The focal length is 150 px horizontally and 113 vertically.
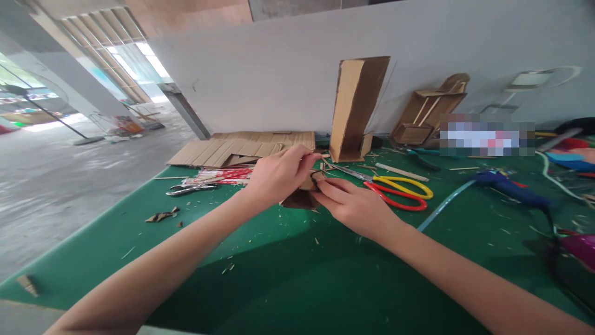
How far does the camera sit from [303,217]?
0.295 meters

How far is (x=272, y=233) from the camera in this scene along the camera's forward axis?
0.271 m

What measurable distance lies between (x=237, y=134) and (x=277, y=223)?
1.624ft

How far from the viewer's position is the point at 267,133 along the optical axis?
0.580 meters

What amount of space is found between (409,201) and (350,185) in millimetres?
189

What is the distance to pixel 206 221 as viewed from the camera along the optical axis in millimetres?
184

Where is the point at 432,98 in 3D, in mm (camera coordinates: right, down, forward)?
(354, -238, 379)

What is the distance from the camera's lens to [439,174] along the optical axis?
367 millimetres

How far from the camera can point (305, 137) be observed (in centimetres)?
53.1

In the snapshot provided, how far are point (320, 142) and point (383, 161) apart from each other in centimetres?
22.3

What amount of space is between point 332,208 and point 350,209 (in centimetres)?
2.4

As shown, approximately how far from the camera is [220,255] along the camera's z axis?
0.244m

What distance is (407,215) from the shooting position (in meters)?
0.281

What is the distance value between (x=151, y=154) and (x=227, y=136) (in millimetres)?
2228

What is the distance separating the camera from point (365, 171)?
1.301ft

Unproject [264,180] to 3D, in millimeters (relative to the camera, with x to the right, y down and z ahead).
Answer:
(-40, 22, 185)

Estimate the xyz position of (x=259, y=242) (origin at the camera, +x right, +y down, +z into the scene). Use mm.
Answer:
(-64, 174, 259)
